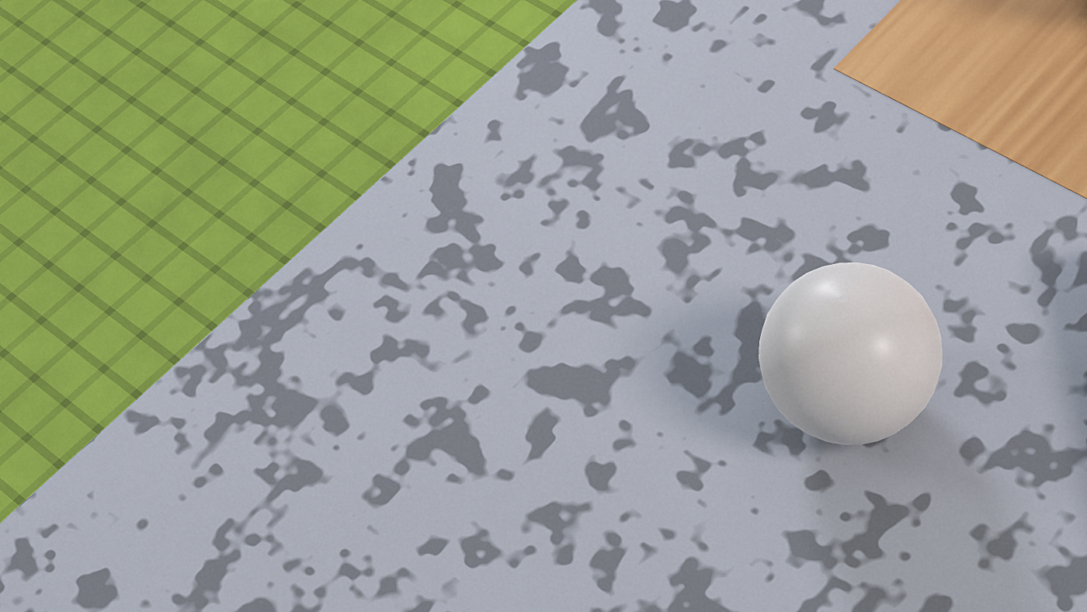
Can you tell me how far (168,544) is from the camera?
0.55 metres

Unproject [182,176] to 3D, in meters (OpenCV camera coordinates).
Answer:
(-0.285, -0.102, 1.882)

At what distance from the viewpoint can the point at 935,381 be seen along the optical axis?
51.4 centimetres

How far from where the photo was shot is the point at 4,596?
0.55 m

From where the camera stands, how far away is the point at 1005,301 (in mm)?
546

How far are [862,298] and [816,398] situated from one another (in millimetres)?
23

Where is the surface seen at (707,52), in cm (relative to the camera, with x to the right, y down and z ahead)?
(4.2, -6.5, 60.9)

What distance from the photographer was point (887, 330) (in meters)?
0.50

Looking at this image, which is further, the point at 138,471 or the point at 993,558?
the point at 138,471

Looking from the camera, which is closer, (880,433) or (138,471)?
(880,433)

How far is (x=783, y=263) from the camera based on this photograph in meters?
0.56

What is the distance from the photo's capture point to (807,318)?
19.92 inches

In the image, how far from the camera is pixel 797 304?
50.9 cm

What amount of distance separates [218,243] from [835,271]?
1.36 metres

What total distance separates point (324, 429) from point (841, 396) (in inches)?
5.02

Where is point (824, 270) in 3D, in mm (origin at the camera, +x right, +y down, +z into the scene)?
(61, -8, 515)

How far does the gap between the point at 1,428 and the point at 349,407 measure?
4.112ft

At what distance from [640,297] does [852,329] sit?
0.252 feet

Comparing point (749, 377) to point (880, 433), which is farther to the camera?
point (749, 377)

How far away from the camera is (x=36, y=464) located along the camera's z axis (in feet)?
5.69
